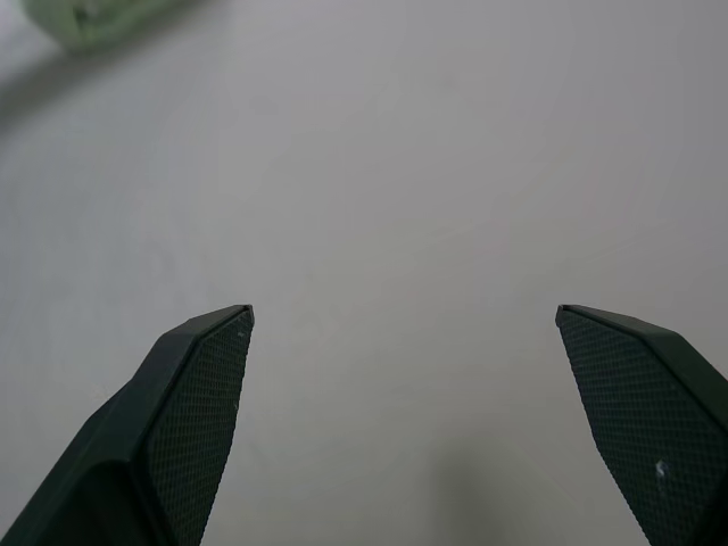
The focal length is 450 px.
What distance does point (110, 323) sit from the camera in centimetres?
19.1

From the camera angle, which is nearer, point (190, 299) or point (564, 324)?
point (564, 324)

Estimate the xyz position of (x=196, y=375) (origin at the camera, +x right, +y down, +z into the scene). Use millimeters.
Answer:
(-26, 16, 71)

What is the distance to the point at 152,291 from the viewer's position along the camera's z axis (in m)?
0.196

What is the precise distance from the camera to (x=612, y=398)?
0.081 metres

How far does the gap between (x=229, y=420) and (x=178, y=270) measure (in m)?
0.131

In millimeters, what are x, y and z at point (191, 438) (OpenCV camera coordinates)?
(-25, 25, 68)

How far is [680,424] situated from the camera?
0.064 m

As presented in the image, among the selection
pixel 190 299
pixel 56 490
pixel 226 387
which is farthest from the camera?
pixel 190 299

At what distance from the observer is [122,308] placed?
0.636ft

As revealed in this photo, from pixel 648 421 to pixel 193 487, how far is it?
7.2cm

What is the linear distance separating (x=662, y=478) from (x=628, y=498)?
1.1cm

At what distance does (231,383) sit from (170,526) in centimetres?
3.0

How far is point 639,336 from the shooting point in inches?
2.91

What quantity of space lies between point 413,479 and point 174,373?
0.080 meters

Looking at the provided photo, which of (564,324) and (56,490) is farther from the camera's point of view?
(564,324)

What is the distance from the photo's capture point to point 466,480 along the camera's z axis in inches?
4.62

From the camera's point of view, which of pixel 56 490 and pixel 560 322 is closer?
pixel 56 490

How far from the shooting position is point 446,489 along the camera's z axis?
4.65 inches

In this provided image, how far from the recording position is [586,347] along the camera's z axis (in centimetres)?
9.1

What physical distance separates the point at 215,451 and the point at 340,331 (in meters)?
0.087

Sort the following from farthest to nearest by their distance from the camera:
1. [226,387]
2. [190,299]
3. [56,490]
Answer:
[190,299], [226,387], [56,490]

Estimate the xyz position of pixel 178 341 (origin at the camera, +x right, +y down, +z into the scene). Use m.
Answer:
(-0.029, 0.011, 0.073)
